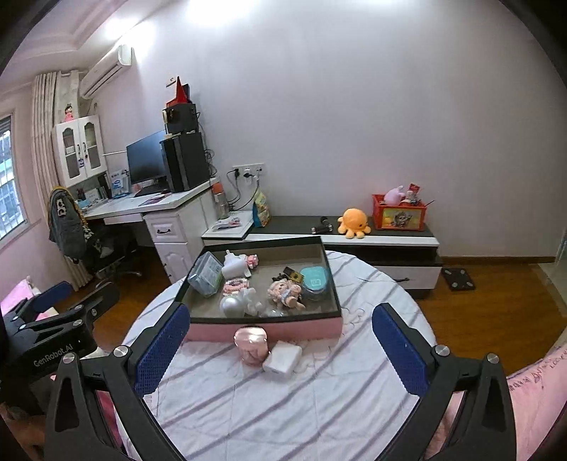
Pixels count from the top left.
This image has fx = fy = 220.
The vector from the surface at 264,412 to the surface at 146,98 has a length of 217.4 cm.
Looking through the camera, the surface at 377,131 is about 116.0 cm away.
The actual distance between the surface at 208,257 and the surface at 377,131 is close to 128.7 cm.
